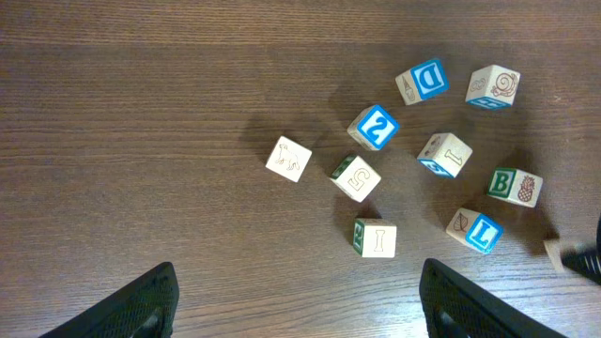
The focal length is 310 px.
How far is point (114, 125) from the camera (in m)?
0.27
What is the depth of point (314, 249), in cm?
29.9
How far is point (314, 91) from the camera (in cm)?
29.2
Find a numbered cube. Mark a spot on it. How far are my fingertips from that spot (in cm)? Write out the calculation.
Where the fingertips would meet: pixel (298, 277), depth ≈ 9.5 cm
Numbered cube: pixel (355, 177), depth ≈ 26.9 cm
Forward = object depth - fingertip depth = 26.9 - 9.5 = 17.4 cm
Right of the fingertips ≈ 4.9 cm
Down from the fingertips ≈ -2.7 cm
Distance = √(forward² + right² + down²) = √(17.4² + 4.9² + (-2.7)²) = 18.3 cm
